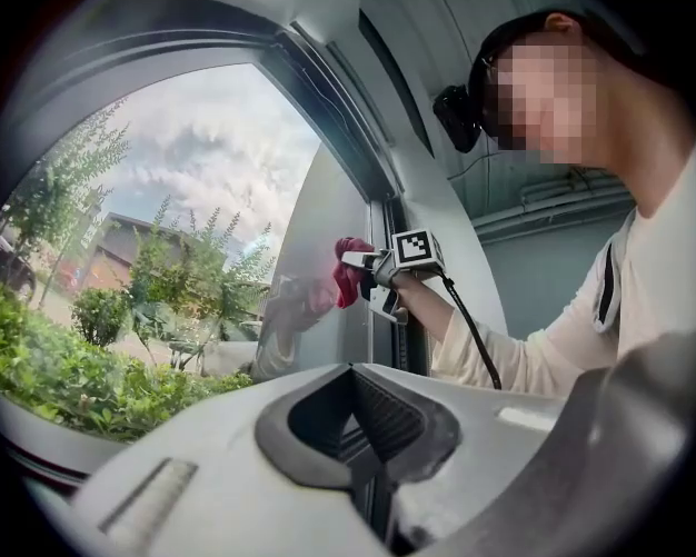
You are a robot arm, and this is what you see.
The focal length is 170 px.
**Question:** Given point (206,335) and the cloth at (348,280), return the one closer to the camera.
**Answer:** The cloth at (348,280) sits closer.

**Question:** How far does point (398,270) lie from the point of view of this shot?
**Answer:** Somewhere near 26.6 cm.

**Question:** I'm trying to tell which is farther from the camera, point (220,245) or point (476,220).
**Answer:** Point (220,245) sits farther back.

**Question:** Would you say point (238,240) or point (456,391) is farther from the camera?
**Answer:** Point (238,240) is further away.

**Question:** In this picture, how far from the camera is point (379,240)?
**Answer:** Estimated at 56.7 cm.

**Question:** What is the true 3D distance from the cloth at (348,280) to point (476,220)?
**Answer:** Roughly 195.4 cm.

